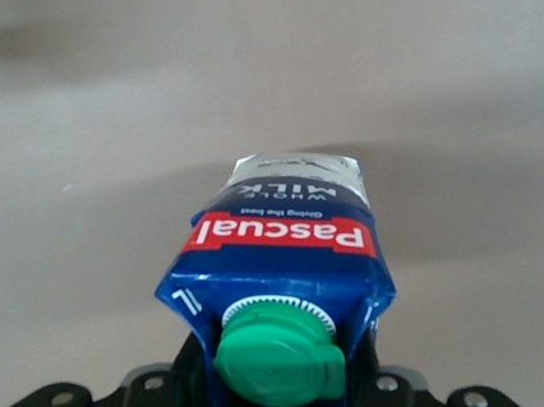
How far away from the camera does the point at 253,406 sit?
0.471 feet

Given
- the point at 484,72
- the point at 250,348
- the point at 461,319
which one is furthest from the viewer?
the point at 461,319

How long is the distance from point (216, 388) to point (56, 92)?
0.318 metres

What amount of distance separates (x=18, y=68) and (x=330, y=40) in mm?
237

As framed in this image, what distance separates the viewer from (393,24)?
1.193ft

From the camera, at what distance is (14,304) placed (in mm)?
423

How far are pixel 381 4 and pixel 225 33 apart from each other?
0.120 meters

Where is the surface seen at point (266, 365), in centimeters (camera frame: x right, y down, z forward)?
(-0.1, 4.2, 13.2)

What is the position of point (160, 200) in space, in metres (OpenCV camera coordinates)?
(-0.087, -0.003, 0.400)

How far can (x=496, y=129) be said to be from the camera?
377 mm

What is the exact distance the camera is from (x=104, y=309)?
42.1 cm

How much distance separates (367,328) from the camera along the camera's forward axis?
0.475ft

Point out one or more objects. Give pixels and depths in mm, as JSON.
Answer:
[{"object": "milk", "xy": [281, 285], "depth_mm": 132}]

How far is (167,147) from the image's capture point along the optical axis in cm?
39.1

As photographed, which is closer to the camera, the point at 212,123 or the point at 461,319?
the point at 212,123

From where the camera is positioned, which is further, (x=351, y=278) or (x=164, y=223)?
(x=164, y=223)

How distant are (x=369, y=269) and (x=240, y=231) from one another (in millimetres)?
41

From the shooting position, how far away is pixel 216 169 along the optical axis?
1.289ft
